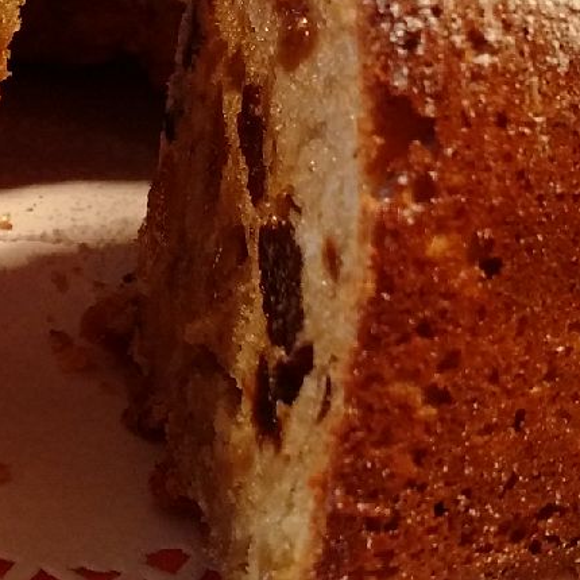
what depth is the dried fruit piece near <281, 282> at 10.7 in from the camera.
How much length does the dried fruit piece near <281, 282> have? close to 0.6 in
